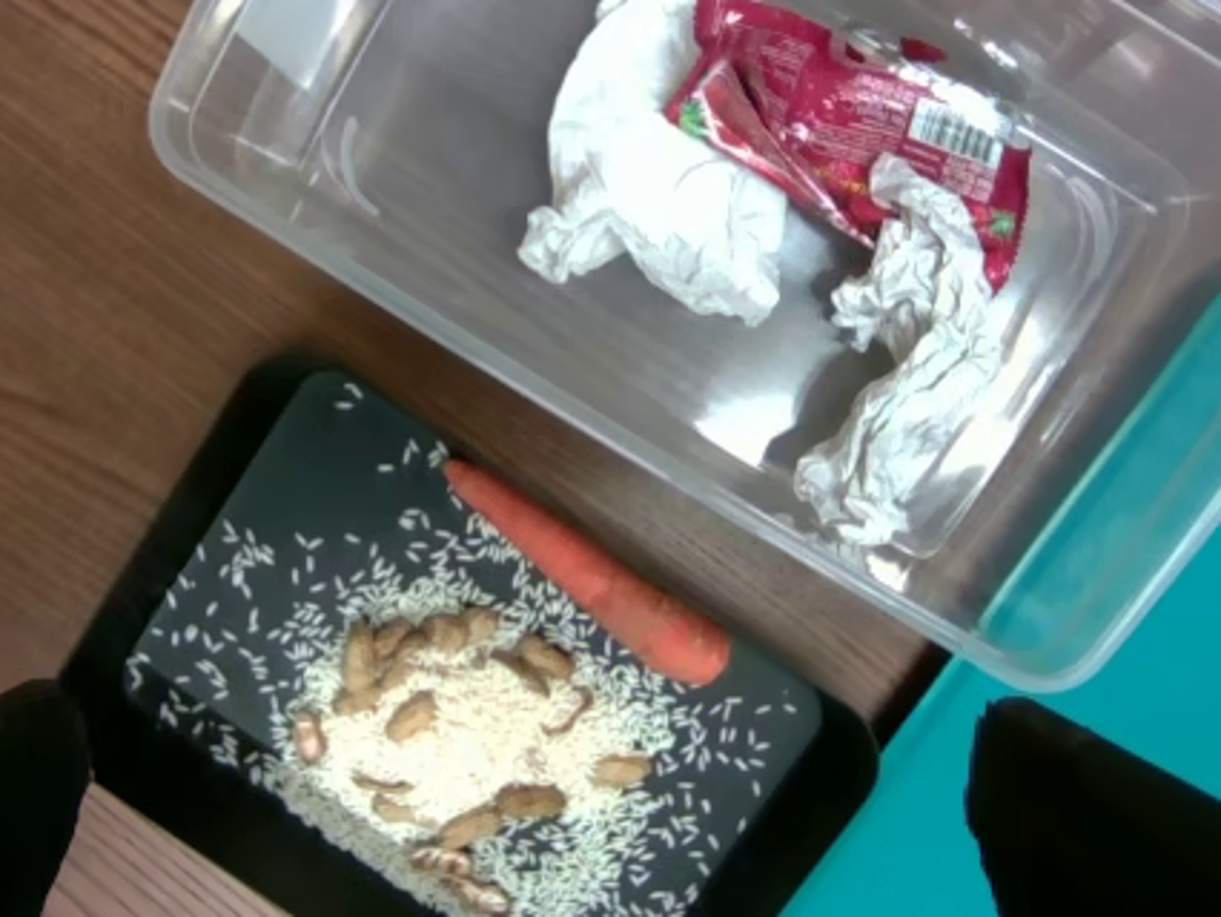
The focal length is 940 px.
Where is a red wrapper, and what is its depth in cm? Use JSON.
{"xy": [809, 104], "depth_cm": 30.9}
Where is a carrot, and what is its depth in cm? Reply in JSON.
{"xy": [663, 631], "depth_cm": 34.4}
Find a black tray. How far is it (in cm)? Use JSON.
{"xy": [328, 448], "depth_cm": 37.3}
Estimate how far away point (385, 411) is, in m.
0.370
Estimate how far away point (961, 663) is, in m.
0.361
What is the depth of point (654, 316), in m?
0.360
